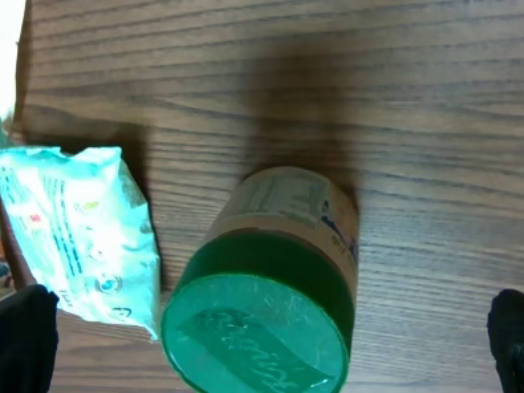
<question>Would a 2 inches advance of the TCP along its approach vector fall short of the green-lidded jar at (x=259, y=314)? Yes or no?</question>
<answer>no</answer>
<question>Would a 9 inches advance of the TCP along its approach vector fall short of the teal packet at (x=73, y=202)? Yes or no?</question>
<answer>no</answer>
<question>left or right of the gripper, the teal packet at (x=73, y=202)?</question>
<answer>left</answer>
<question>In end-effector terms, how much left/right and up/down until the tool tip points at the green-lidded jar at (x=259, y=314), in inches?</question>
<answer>left 0.3 inches and down 1.2 inches</answer>
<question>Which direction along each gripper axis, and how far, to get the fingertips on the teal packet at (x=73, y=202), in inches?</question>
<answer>left 3.8 inches, down 1.3 inches and forward 3.8 inches</answer>
